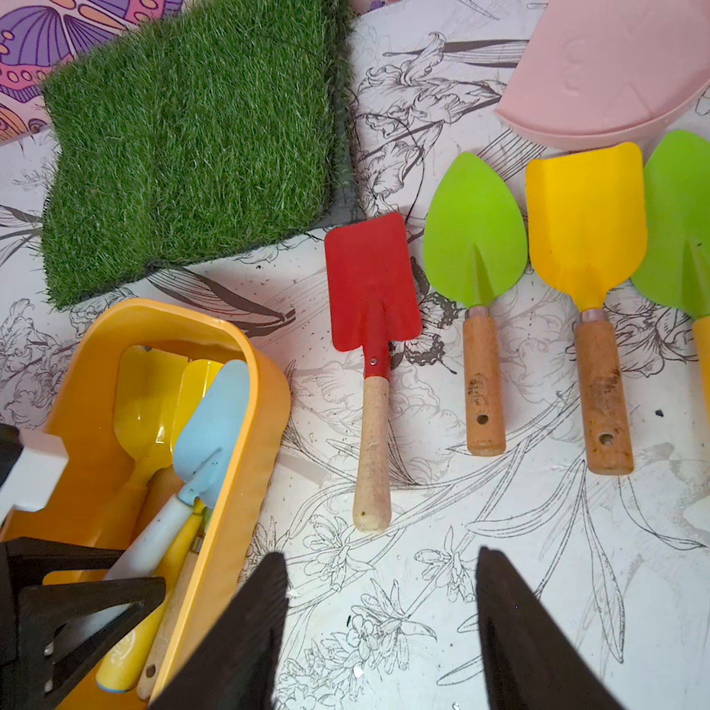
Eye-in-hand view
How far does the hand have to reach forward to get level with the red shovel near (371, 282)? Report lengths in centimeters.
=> 22.1 cm
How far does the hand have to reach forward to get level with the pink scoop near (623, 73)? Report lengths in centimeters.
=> 27.1 cm
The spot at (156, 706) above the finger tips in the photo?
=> no
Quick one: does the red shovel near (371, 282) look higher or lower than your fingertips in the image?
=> higher
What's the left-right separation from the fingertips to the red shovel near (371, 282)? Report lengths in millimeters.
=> left by 10 mm
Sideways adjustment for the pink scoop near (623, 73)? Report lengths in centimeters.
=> right by 16.8 cm
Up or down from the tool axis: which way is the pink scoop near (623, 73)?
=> up
